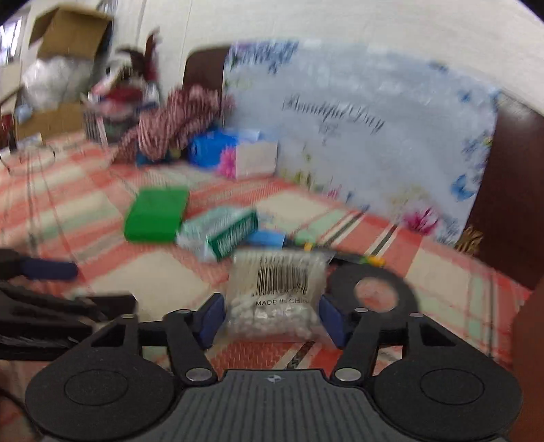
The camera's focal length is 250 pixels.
* **depth of the green box near 155,215:** 22.9 cm.
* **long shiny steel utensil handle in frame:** N.
* **pixel of the black tape roll:** 372,290
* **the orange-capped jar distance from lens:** Can't see any orange-capped jar.
